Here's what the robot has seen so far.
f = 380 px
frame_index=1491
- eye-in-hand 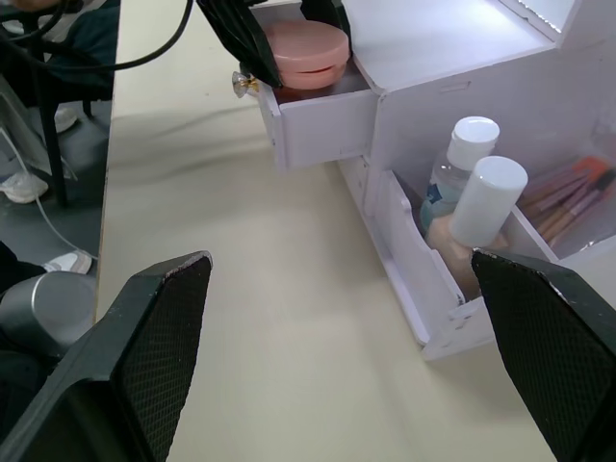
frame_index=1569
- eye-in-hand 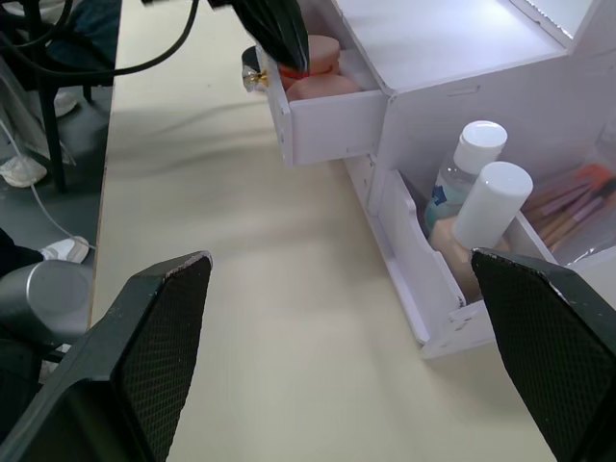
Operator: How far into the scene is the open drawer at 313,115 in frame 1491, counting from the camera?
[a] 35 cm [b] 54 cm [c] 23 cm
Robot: c
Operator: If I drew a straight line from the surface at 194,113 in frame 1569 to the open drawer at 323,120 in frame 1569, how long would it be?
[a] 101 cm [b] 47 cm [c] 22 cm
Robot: c
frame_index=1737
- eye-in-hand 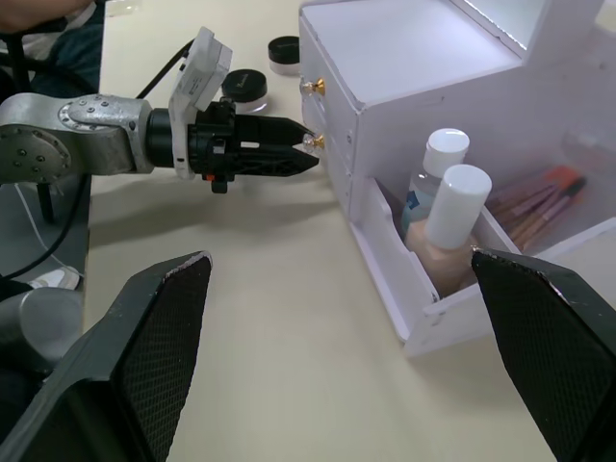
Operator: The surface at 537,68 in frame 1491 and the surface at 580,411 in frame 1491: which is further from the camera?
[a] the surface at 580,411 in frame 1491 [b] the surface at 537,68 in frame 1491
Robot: b
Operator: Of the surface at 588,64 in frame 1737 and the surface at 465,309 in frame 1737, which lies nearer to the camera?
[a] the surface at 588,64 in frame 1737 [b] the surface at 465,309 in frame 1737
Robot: b
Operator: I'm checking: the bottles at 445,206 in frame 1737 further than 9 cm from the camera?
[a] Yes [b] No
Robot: a
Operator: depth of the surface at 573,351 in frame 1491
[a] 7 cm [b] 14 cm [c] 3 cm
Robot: a
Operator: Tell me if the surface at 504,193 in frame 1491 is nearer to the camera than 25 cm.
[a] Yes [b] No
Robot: a
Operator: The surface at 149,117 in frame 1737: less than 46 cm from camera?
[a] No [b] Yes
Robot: b
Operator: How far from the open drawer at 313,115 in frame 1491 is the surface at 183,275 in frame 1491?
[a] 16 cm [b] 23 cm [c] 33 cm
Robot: a
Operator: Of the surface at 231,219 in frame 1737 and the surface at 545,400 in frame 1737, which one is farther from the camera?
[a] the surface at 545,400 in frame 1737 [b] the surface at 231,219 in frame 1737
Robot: b
